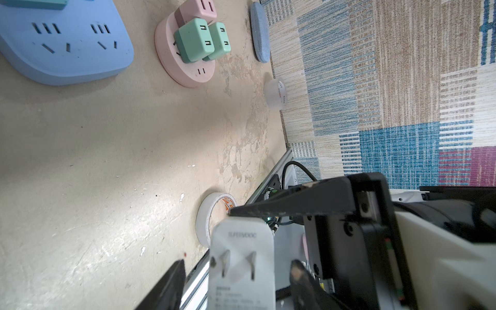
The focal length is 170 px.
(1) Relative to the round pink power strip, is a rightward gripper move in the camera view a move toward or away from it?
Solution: away from
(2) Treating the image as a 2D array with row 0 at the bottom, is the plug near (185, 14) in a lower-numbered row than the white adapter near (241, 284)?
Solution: no
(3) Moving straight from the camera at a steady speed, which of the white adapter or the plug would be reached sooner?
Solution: the white adapter
